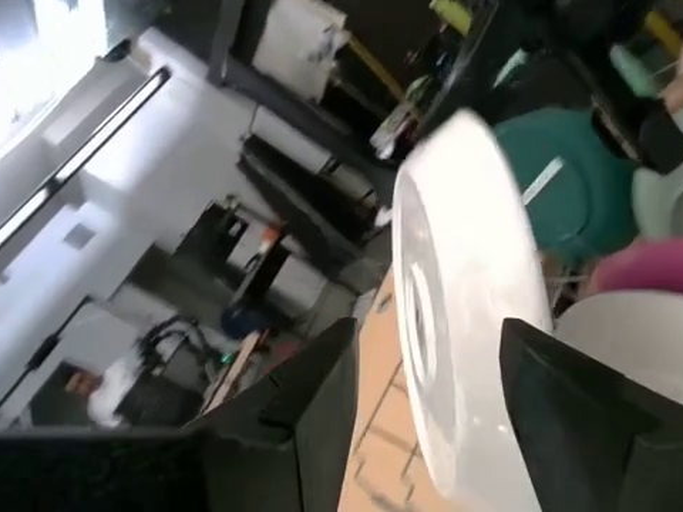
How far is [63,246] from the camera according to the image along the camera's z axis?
4106 mm

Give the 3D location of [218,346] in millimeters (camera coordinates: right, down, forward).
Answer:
(-927, 689, 3603)

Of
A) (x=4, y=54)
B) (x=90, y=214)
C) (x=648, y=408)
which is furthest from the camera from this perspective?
(x=90, y=214)

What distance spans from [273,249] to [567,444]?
3.403m

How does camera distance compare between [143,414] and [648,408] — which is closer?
[648,408]

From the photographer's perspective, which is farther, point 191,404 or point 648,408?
point 191,404

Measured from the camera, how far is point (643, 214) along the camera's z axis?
338mm

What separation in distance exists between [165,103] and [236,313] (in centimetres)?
237.2

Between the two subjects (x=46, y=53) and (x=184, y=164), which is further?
(x=184, y=164)

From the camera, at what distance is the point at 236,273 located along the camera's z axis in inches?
137.55

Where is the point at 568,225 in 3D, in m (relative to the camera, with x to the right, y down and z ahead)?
(0.281, -0.038, 0.545)

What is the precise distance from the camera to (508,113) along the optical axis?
0.703 ft

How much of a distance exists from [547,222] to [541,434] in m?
0.552

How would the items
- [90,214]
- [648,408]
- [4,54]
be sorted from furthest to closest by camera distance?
[90,214]
[4,54]
[648,408]

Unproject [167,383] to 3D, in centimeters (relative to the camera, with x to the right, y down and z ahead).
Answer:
(-114.7, 84.6, 315.9)

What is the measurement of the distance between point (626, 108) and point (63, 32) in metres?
3.997

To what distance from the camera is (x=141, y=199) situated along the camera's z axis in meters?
4.344

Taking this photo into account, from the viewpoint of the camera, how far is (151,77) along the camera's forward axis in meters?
4.394

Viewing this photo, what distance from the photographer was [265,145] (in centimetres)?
505.4

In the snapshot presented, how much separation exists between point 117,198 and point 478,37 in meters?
4.580

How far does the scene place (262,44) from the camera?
468.5 cm

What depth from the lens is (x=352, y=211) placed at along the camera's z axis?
5.268m

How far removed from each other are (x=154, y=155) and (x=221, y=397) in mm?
2538
